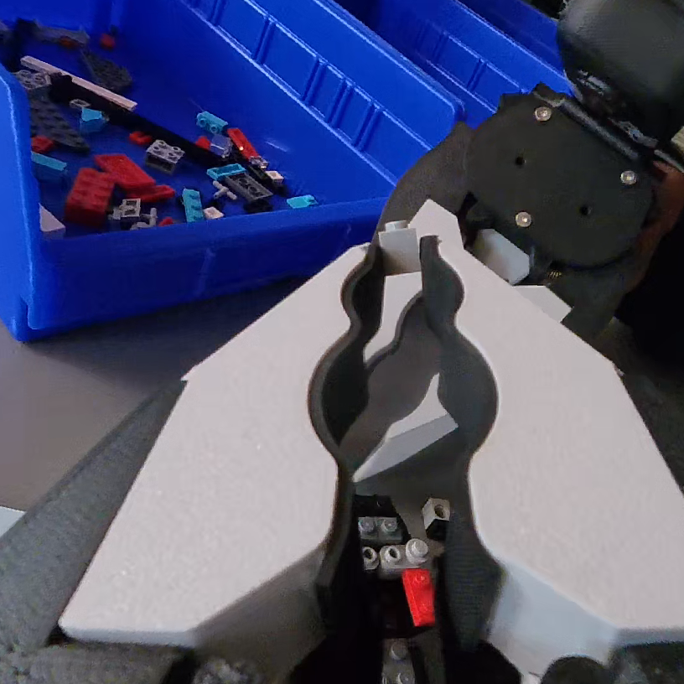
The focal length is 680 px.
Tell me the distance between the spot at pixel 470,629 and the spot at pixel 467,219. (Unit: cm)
14.1 centimetres
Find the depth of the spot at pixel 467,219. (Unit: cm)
25.0 centimetres
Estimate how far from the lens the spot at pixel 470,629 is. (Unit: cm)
20.4 centimetres
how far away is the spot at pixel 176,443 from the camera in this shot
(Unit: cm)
8.7 centimetres
